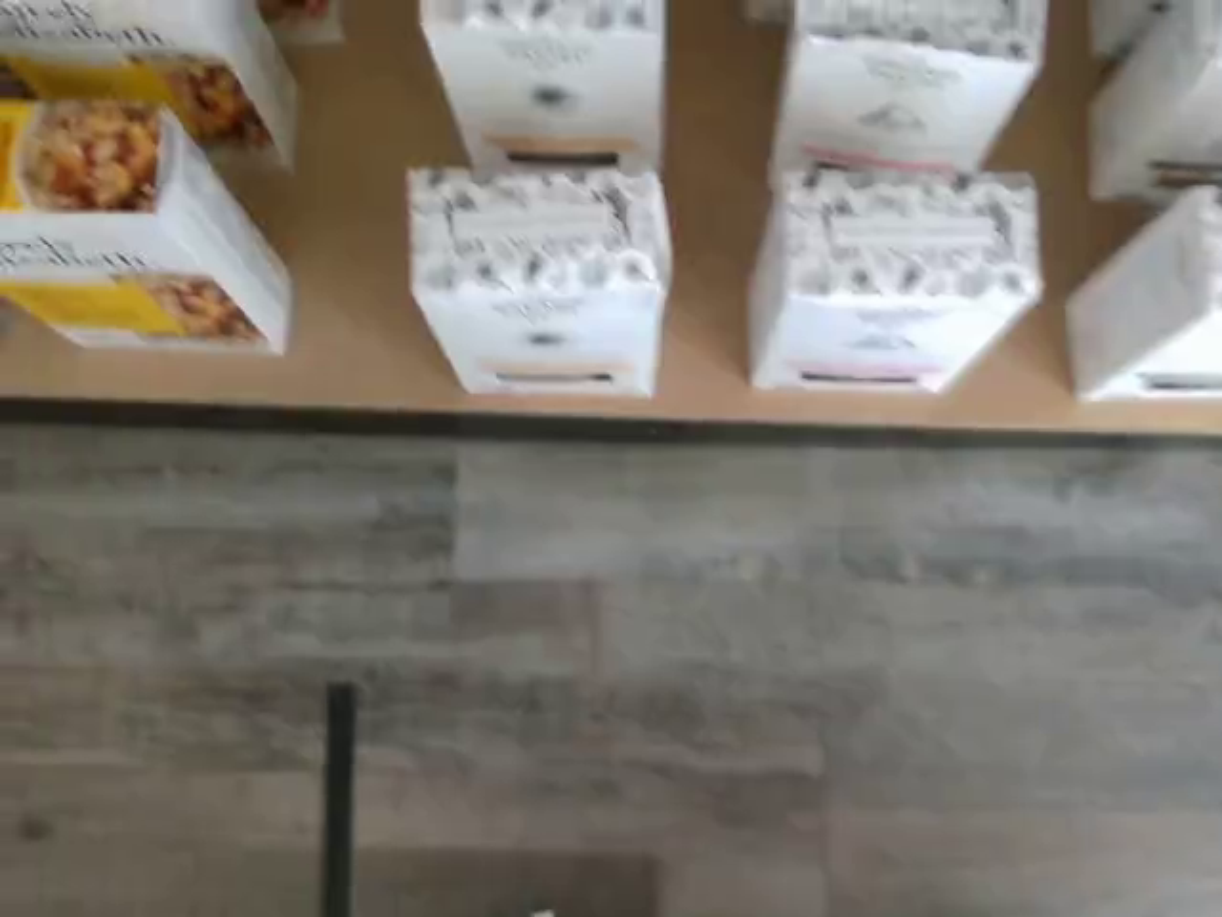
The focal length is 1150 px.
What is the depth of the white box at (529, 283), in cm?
55.7
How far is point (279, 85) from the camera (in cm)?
72.8
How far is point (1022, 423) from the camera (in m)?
0.731
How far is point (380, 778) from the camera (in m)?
0.755
